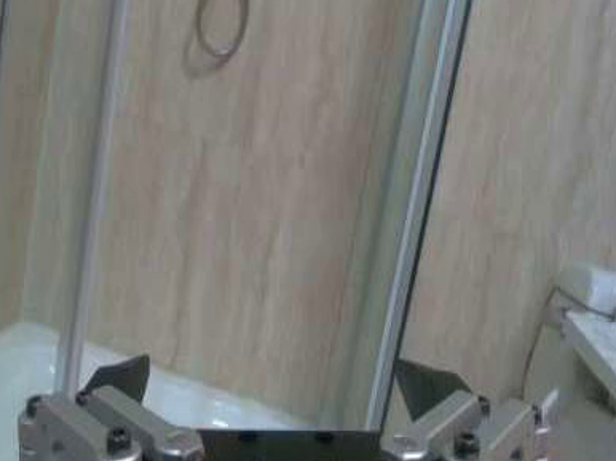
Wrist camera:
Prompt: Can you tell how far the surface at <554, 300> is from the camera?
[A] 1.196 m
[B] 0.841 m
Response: A

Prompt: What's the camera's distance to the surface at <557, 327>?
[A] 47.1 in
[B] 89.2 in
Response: A

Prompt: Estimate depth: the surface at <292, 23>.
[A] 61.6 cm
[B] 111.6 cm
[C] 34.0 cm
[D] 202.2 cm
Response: B

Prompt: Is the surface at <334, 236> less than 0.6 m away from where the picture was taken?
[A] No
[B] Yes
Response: A

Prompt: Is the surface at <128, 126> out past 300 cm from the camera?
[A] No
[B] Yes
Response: A

